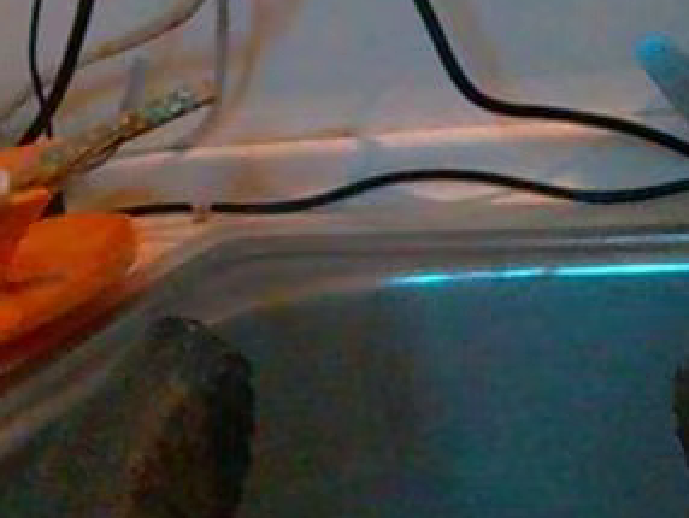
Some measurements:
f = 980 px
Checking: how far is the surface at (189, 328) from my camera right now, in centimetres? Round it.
10 cm
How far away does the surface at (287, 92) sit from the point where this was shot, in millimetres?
510 mm
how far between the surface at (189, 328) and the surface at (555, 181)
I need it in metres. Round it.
0.38 m
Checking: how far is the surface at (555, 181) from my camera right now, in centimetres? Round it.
46 cm
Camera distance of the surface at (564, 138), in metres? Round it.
0.45 m
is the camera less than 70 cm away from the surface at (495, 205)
Yes
